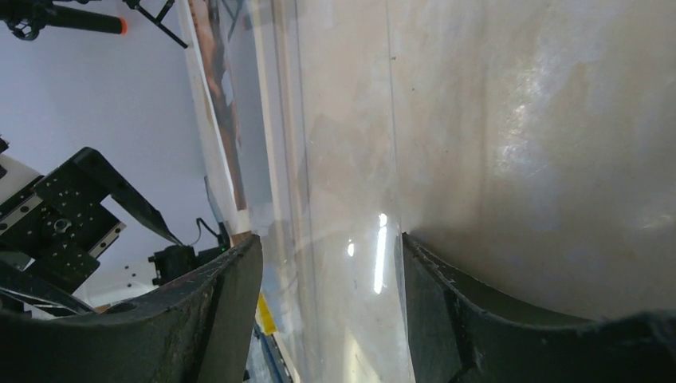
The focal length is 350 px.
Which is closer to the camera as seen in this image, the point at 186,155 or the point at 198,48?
the point at 198,48

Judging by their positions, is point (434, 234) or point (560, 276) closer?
point (560, 276)

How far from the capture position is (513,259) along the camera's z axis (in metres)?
0.101

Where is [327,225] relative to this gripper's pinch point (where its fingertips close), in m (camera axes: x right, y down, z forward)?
(-0.003, 0.000, 0.076)

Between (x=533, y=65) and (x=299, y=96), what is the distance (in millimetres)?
152

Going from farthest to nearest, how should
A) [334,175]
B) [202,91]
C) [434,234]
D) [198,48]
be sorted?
[202,91] > [198,48] > [334,175] > [434,234]

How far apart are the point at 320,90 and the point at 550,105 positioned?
129 millimetres

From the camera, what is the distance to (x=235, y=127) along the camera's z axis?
403 mm

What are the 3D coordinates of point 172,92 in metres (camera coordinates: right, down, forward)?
(-0.394, -0.241, 0.814)

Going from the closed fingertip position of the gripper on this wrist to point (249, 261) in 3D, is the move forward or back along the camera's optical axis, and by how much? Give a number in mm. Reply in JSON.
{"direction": "back", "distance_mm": 25}

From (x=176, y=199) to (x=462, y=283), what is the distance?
97.6cm

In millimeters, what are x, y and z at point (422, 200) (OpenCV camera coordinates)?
(32, 3, 133)

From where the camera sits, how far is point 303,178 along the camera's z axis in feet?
0.792

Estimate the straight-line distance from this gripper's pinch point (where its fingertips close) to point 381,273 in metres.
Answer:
0.042

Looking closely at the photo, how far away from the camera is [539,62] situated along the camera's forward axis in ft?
0.269

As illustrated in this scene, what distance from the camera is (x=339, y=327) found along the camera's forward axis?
0.819 feet

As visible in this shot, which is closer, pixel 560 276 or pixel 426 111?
pixel 560 276

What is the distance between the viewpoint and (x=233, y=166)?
466mm

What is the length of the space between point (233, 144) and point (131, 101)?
1.653 ft

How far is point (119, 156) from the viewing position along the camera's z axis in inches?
32.42

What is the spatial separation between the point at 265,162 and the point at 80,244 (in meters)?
0.215

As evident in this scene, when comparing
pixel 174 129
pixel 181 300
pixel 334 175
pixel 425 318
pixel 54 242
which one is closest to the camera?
pixel 181 300

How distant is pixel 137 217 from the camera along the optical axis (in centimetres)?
34.3

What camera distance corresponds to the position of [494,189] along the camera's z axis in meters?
0.102

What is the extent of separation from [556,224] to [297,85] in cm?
16.6

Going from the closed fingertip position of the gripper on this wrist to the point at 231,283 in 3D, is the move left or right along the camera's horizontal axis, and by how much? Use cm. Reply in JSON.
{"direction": "left", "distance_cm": 2.8}

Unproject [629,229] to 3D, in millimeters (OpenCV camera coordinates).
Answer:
(62, 8, 73)
